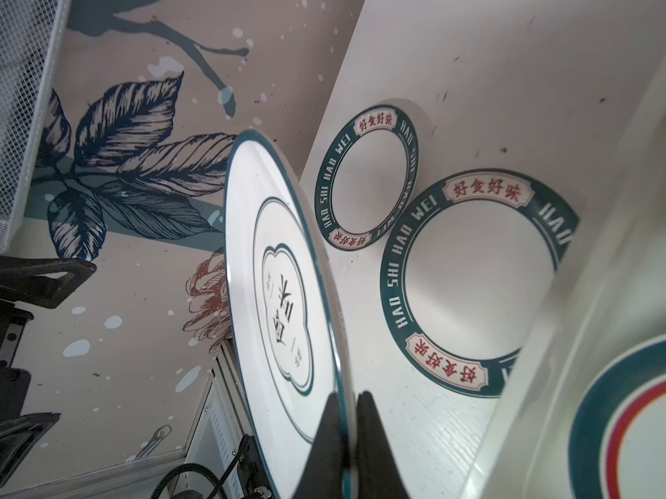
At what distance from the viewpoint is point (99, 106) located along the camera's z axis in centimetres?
39.6

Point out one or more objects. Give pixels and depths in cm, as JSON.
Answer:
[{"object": "lettered plate", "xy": [470, 281], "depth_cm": 24.7}]

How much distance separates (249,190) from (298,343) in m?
0.087

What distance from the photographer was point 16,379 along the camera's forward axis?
8.94 inches

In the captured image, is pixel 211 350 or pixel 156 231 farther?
pixel 211 350

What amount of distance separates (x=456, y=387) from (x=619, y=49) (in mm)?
272

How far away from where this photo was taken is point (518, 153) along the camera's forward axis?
0.235 meters

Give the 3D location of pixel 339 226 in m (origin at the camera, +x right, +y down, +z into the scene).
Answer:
(0.010, -0.030, 0.389)

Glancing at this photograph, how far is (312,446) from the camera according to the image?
7.2cm

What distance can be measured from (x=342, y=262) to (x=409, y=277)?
115 millimetres

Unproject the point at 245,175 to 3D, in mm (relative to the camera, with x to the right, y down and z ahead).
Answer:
(-50, -40, 166)

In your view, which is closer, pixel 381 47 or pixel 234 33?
pixel 381 47

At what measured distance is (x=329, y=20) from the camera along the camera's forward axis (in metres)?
0.498

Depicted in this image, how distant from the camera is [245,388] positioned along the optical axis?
0.211 metres

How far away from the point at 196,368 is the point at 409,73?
66.1cm

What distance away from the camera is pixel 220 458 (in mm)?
547

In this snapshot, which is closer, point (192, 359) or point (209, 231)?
point (209, 231)

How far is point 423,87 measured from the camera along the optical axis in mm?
327
